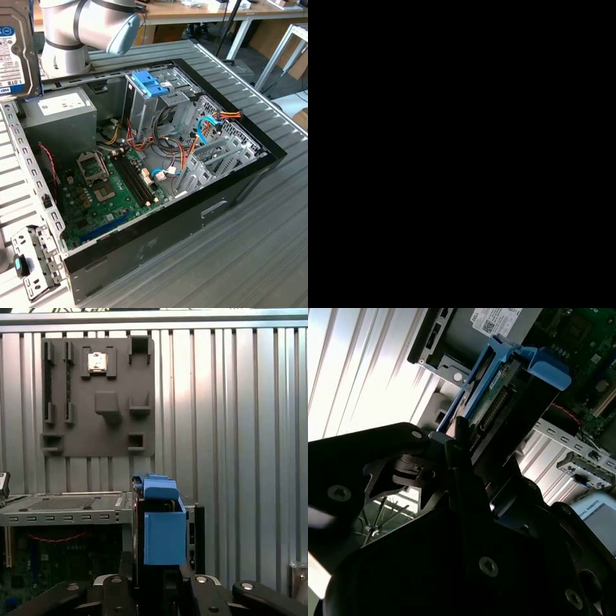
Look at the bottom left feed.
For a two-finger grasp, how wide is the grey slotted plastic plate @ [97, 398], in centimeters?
That'd be about 19.9 cm.
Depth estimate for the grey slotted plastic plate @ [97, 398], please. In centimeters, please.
The camera is 32.9 cm from the grey slotted plastic plate @ [97, 398].
